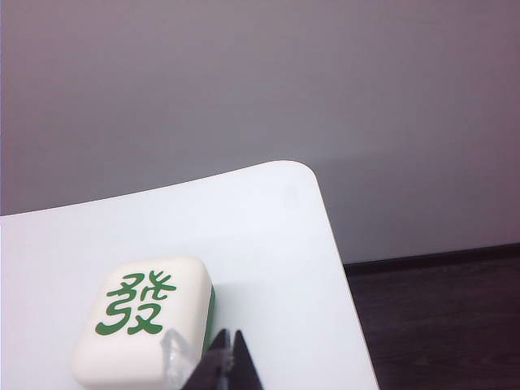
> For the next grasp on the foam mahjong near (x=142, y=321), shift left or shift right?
left
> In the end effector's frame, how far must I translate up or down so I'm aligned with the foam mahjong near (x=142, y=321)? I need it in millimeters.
down by 127 millimeters
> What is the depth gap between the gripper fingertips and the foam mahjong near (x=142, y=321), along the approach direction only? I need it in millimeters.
approximately 108 millimeters
